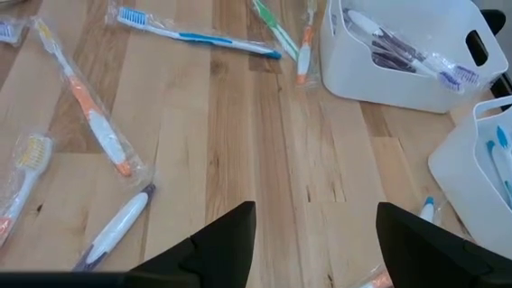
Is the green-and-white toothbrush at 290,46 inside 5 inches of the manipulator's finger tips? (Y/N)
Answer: N
